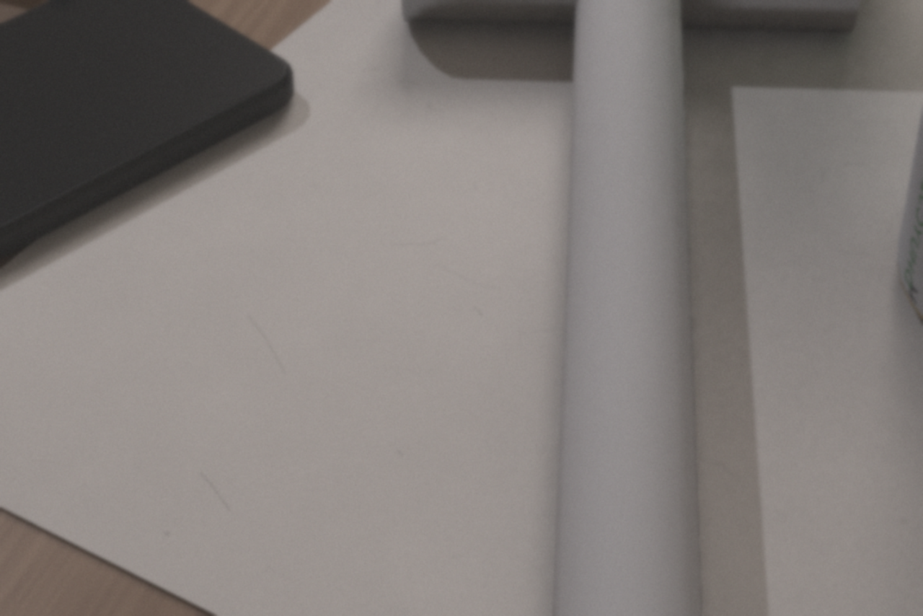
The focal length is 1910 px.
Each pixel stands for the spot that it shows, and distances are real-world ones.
What's the distance between the spot at pixel <670, 37> and the spot at pixel <41, 66>? Tell me briefly.
Answer:
About 0.148 m.
Depth check: which is nearer the camera, the spot at pixel <37, 382> or the spot at pixel <414, 41>? Tell me briefly.
Answer:
The spot at pixel <37, 382>, I think.
Depth to the spot at pixel <566, 476>, please. Answer in a sentence.
Answer:
That's 0.332 m.
What is the direct line distance between the spot at pixel <708, 495> and the spot at pixel <566, 476>? Answer in a sentence.
Answer:
I'd say 0.036 m.
How far off is the spot at pixel <670, 37> from whoever took this picture? Tell me briefly.
Answer:
Looks like 0.433 m.
Along the camera's depth axis, how much farther is the spot at pixel <41, 66> than the spot at pixel <648, 578>? Tell me briefly.
Answer:
Approximately 0.144 m.
